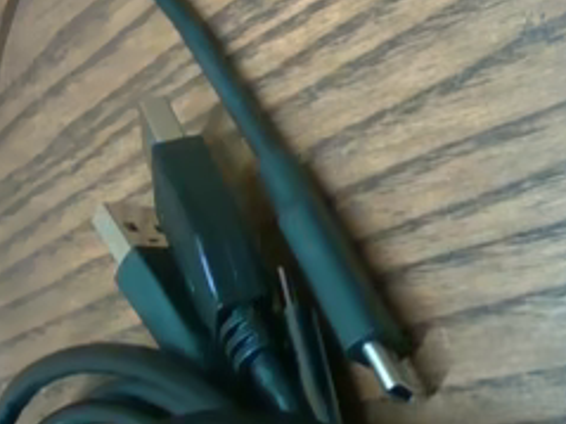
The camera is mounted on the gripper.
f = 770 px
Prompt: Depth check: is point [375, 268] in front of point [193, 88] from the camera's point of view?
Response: Yes.

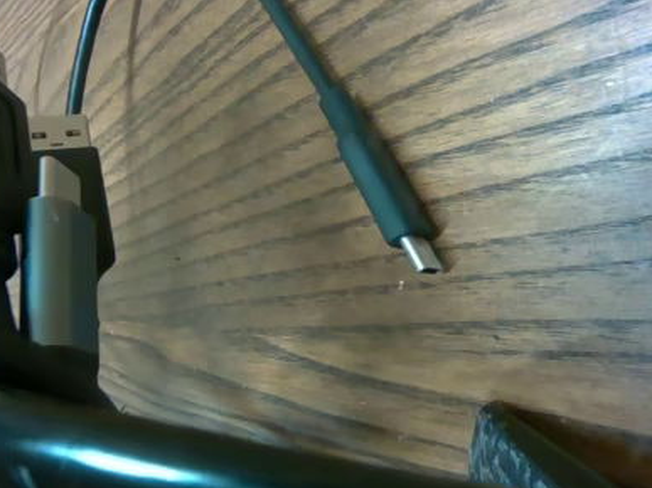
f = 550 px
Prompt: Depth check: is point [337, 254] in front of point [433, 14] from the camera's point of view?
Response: No.

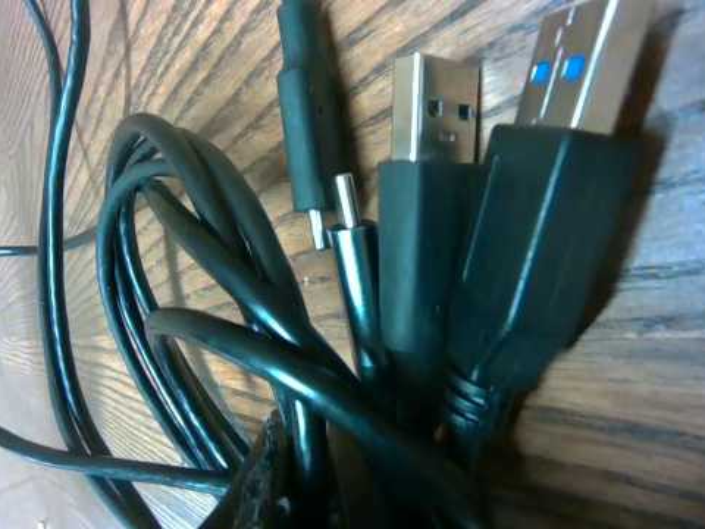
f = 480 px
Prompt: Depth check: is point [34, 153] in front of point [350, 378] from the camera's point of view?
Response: No.

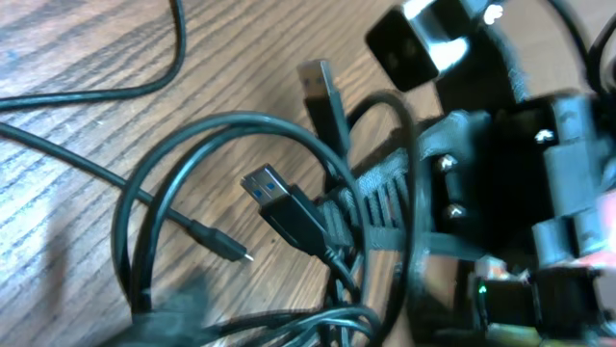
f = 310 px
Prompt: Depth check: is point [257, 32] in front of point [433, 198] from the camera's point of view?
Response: No.

